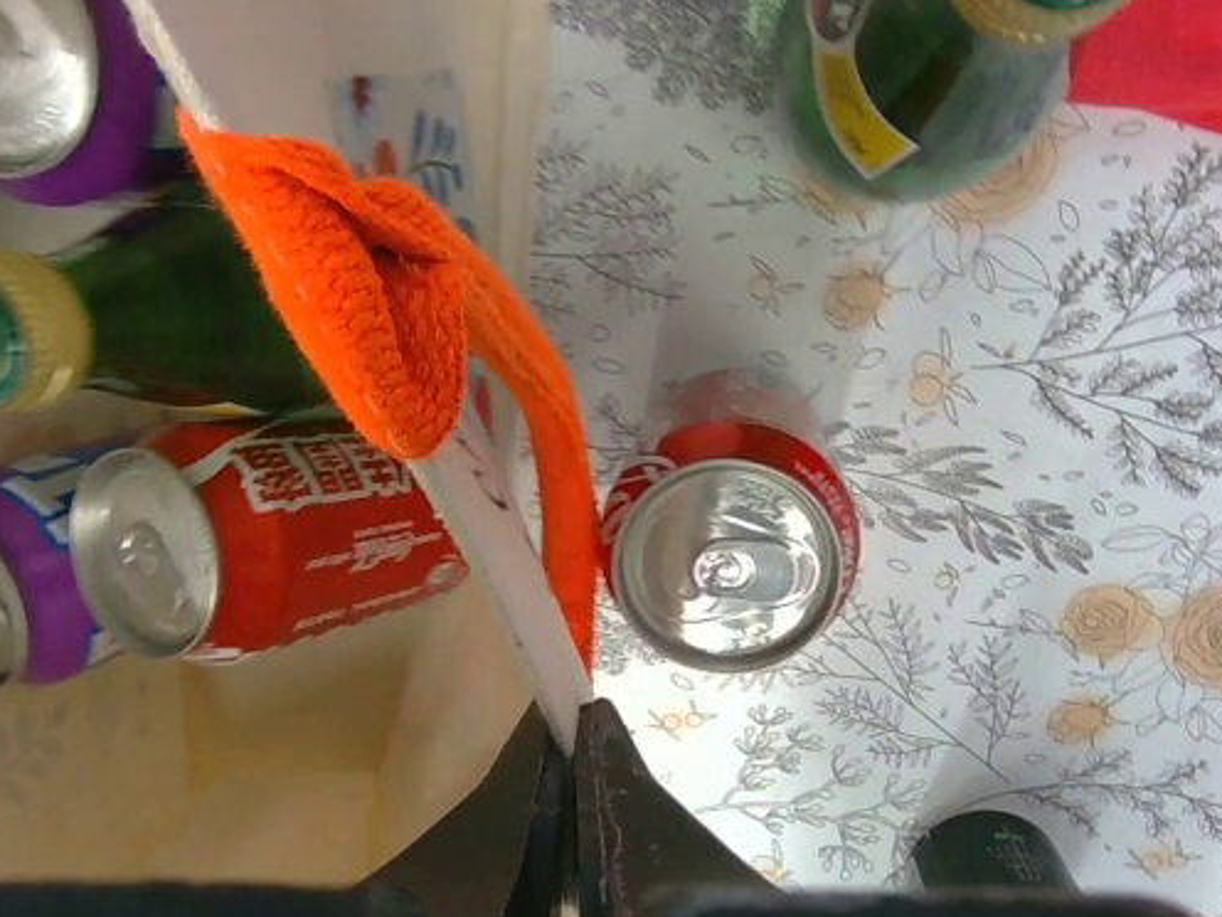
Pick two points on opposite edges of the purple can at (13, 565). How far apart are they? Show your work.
True span ≈ 5.6 cm
Endpoints: (6, 468), (23, 679)
Span in the image = √((23 - 6)² + (679 - 468)²) = 212 px
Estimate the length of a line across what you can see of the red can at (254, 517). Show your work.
True span ≈ 5.7 cm
Endpoints: (226, 422), (292, 639)
Span in the image = √((292 - 226)² + (639 - 422)²) = 227 px
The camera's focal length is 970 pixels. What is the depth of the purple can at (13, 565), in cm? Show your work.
Depth = focal length · true span / span in the image = 970 · 5.6 / 212 = 25.6 cm
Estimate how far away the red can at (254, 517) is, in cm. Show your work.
Depth = focal length · true span / span in the image = 970 · 5.7 / 227 = 24.4 cm
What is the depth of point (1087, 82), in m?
0.271
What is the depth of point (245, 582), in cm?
23.4
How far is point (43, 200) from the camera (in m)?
0.228
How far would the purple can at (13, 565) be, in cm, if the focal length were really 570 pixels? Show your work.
Depth = focal length · true span / span in the image = 570 · 5.6 / 212 = 15.1 cm
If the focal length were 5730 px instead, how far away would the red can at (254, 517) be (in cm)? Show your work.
Depth = focal length · true span / span in the image = 5730 · 5.7 / 227 = 143.9 cm
